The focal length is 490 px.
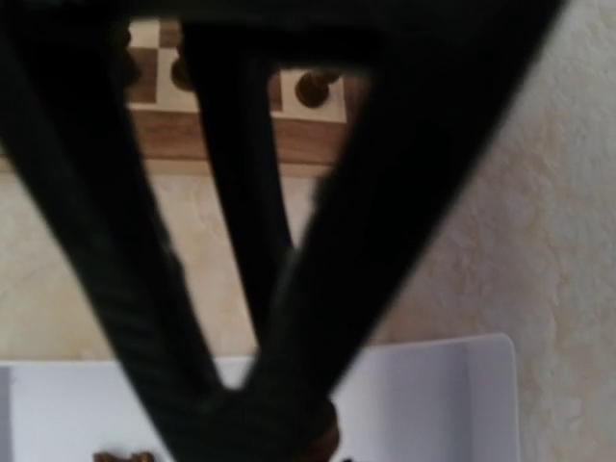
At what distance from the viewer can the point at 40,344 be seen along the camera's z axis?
0.676ft

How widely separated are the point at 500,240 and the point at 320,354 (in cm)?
27.8

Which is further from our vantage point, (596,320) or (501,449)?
(596,320)

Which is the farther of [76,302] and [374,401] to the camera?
[374,401]

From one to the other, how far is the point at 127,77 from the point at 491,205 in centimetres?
22.6

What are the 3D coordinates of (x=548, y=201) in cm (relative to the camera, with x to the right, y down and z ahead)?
(17.0, -2.1, 32.0)

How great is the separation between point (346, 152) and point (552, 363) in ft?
1.04

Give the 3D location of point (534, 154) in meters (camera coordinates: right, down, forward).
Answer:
(0.162, -0.054, 0.324)

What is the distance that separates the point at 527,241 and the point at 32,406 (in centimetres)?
30.0

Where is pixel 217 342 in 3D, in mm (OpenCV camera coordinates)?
(-42, 54, 232)

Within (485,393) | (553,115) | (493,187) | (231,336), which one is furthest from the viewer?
(553,115)

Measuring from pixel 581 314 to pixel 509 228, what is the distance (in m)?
0.09

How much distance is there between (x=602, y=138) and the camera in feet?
1.16

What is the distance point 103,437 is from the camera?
0.673ft

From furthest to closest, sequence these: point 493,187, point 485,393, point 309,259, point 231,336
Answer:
point 493,187, point 485,393, point 231,336, point 309,259

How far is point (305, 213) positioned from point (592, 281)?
22.0 cm

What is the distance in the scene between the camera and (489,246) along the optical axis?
295 mm

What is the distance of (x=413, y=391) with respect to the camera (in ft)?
0.85

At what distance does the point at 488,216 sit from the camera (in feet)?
0.98

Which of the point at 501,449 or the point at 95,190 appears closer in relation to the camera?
the point at 95,190

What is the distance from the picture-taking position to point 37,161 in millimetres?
50

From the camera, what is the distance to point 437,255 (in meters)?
0.28

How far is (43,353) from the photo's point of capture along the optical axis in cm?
20.6
